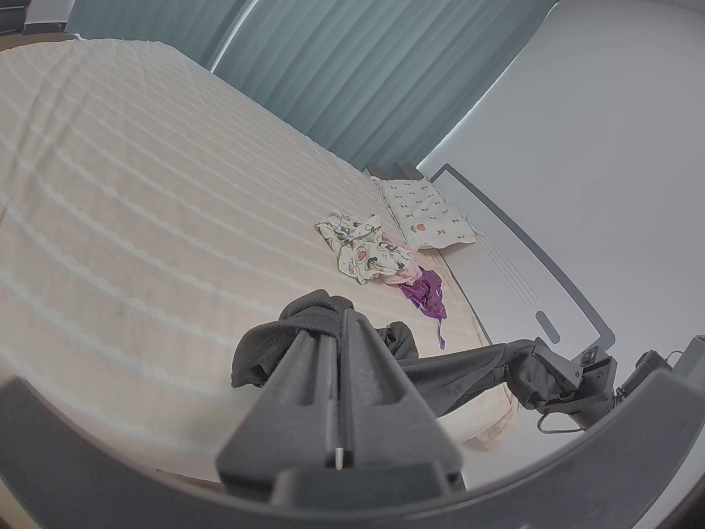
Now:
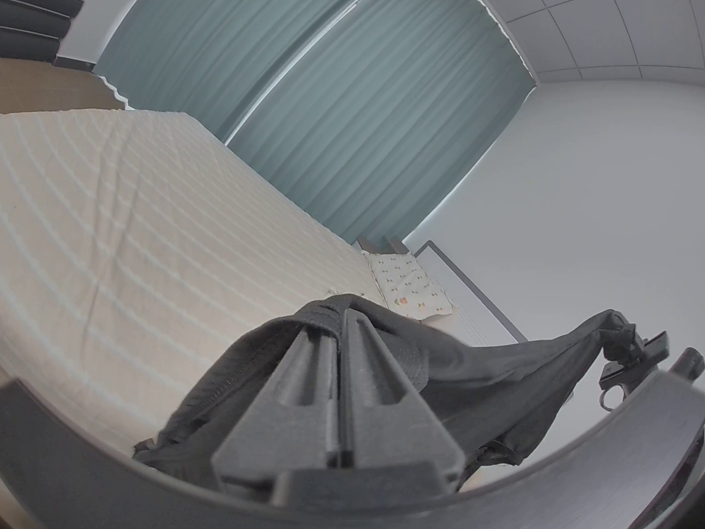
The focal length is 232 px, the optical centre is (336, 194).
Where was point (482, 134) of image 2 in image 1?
[501, 47]
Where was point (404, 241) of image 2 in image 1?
[418, 166]
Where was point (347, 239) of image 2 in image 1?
[356, 165]
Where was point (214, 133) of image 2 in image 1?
[195, 58]
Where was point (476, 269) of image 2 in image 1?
[501, 193]
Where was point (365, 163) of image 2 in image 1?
[370, 79]
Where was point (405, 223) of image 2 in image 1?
[419, 146]
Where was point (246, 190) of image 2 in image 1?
[229, 109]
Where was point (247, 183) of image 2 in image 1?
[231, 103]
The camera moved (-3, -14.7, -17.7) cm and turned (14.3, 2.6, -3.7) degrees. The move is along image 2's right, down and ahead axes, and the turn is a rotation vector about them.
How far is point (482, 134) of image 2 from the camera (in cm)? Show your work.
In image 1: (501, 47)
Lens distortion: too large to triangulate
Depth by eye ≈ 197.7 cm
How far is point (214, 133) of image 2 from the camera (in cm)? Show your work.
In image 1: (195, 58)
Lens distortion: too large to triangulate
Depth by eye ≈ 170.8 cm
